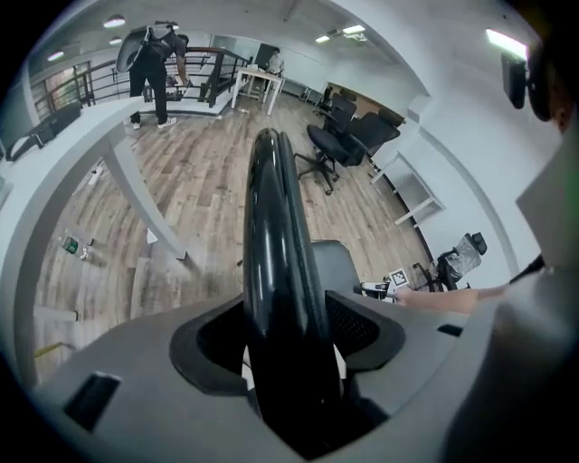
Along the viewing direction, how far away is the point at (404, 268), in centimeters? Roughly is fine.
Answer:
142 centimeters
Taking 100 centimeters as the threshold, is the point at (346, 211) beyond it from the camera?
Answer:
yes
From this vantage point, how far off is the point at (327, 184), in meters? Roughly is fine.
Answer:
1.48 meters
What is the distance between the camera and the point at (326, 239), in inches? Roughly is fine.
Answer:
46 inches
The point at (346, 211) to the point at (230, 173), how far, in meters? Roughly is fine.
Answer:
1.26 meters
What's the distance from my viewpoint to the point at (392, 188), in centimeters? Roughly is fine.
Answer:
272 centimeters
